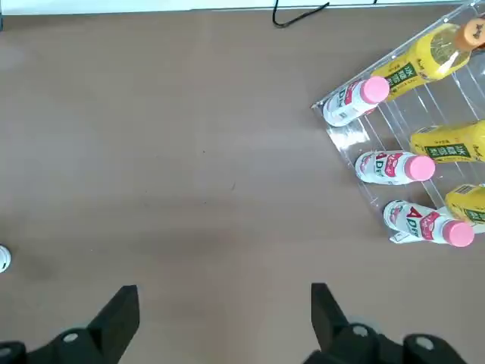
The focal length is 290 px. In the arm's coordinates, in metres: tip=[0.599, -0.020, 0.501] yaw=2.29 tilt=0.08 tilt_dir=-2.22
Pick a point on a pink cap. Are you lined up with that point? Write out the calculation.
Pink cap: pixel (374, 90)
Going straight down, the gripper lands at: (244, 198)
Offset right in the image ≈ 0.201 m
Offset up in the image ≈ 0.178 m
Image right, in the arm's axes = (cos(yaw), sin(yaw)) = (cos(2.29), sin(2.29)) = (-0.659, 0.752)
Image up, in the arm's axes = (-sin(yaw), cos(yaw)) = (-0.752, -0.659)
Move = offset right × image right + offset up × image up = 0.201 × (-0.659, 0.752) + 0.178 × (-0.752, -0.659) = (-0.266, 0.034) m
Target = tip + move = (0.599, -0.020) + (-0.266, 0.034) = (0.333, 0.014) m
Distance to move = √((-0.266)² + 0.034²) = 0.268 m
Lined up (within 0.02 m)? 0.268 ≥ 0.02, so no
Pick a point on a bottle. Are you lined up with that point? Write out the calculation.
Bottle: pixel (440, 52)
Going straight down, the gripper lands at: (244, 198)
Offset right in the image ≈ 0.254 m
Offset up in the image ≈ 0.206 m
Image right, in the arm's axes = (cos(yaw), sin(yaw)) = (cos(2.29), sin(2.29)) = (-0.659, 0.752)
Image up, in the arm's axes = (-sin(yaw), cos(yaw)) = (-0.752, -0.659)
Move = offset right × image right + offset up × image up = 0.254 × (-0.659, 0.752) + 0.206 × (-0.752, -0.659) = (-0.322, 0.055) m
Target = tip + move = (0.599, -0.020) + (-0.322, 0.055) = (0.277, 0.035) m
Distance to move = √((-0.322)² + 0.055²) = 0.327 m
Lined up (within 0.02 m)? 0.327 ≥ 0.02, so no
